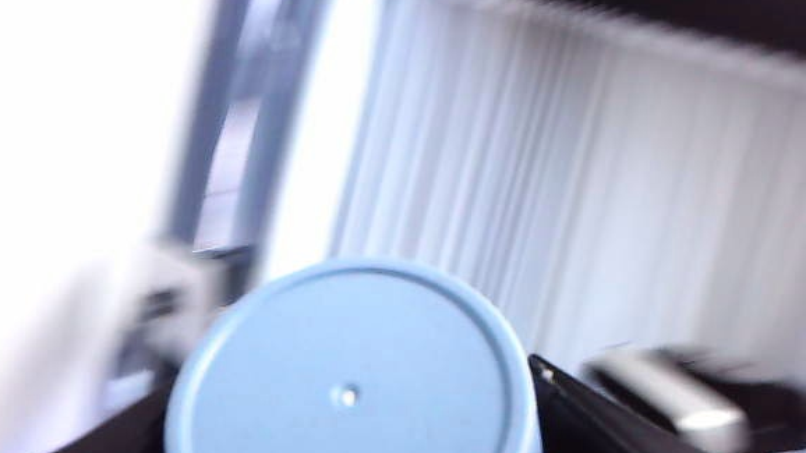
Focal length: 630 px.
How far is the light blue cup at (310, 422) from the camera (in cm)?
9.5
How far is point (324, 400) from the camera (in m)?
0.097
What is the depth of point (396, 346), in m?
0.103
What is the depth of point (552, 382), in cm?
11.6
